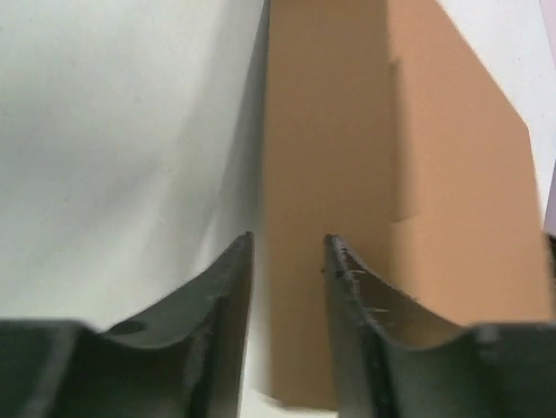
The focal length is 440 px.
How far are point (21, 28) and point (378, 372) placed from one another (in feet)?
0.47

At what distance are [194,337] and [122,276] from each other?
0.11m

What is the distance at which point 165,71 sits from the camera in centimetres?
17.6

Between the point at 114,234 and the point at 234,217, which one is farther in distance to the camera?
the point at 234,217

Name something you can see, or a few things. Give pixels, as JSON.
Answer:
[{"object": "box", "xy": [423, 145]}]

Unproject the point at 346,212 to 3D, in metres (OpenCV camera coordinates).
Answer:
(0.025, 0.001, 0.161)

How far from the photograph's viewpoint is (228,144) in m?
0.20

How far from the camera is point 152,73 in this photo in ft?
0.57

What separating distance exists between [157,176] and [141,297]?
0.160 ft

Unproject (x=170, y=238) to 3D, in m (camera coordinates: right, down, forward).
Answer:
(-0.045, 0.012, 0.187)

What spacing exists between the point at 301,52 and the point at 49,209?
11.7 cm

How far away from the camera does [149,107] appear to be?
6.81 inches

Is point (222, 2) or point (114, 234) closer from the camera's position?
point (114, 234)

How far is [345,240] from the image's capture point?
0.16 meters

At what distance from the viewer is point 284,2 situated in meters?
0.20

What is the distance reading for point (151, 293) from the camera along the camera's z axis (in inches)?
7.18

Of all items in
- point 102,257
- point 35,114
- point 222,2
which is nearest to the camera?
point 35,114

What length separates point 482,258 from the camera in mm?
212
